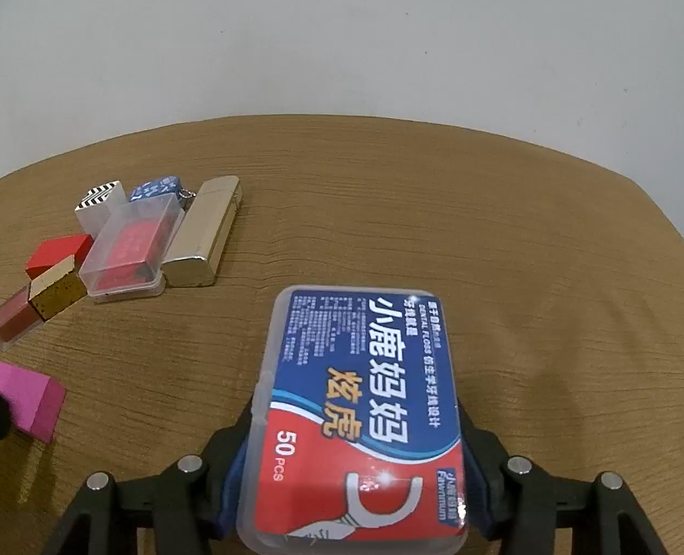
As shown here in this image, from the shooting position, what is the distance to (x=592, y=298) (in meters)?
0.16

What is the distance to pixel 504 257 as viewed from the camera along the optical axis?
0.18 meters

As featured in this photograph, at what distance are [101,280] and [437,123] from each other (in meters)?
0.36

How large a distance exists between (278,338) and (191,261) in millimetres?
84

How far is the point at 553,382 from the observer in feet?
0.41

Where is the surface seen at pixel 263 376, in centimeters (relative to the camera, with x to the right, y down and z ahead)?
(-2.3, 2.8, 9.1)

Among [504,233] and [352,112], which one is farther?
[352,112]

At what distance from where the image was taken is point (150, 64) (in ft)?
0.98

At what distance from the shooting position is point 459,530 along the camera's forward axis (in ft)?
0.19

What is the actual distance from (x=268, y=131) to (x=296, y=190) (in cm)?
13.6

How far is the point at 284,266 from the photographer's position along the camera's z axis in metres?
0.17

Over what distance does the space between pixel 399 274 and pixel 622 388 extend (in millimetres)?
137

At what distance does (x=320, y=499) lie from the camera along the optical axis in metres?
0.07

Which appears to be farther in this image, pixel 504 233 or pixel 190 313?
pixel 504 233

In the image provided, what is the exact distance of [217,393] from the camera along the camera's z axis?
4.80 inches

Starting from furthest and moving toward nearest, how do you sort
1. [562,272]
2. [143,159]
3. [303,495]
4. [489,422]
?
[143,159] → [562,272] → [489,422] → [303,495]

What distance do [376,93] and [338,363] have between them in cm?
34.1

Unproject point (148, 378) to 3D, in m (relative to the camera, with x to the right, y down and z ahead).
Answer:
(-0.087, 0.042, 0.125)

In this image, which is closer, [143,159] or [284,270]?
[284,270]

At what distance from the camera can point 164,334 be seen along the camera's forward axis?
0.463ft

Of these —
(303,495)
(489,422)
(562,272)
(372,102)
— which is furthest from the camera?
(372,102)

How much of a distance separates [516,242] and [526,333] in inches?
2.94

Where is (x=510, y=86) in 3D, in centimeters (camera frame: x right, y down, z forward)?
(19.2, -23.2, 30.6)
